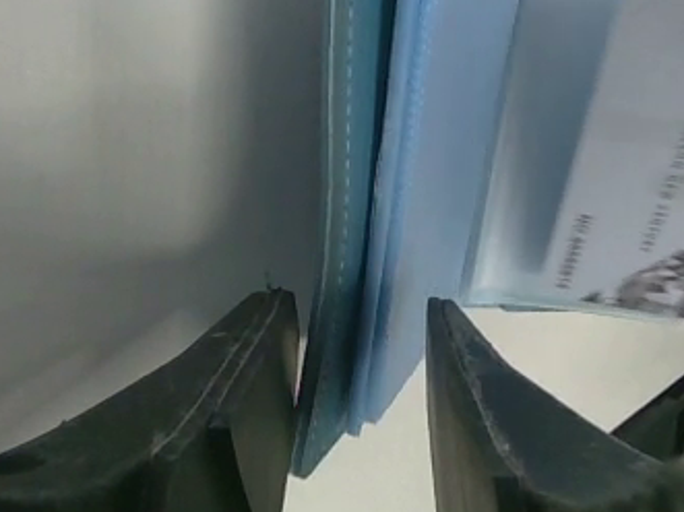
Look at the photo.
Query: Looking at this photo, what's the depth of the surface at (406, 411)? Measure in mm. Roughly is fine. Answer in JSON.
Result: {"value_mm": 230}
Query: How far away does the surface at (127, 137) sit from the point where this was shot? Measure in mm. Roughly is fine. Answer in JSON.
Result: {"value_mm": 135}
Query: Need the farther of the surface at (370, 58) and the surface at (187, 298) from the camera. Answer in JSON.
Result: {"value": "surface at (187, 298)"}
